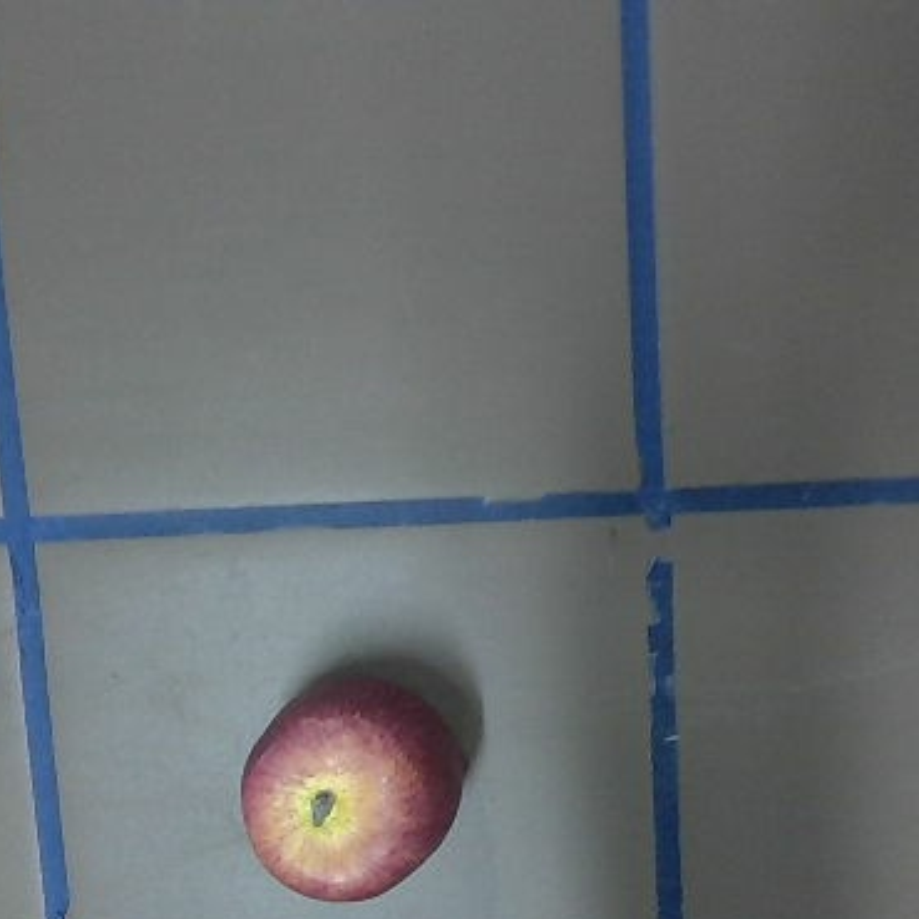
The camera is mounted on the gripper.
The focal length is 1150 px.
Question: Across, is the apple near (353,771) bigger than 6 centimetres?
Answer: Yes

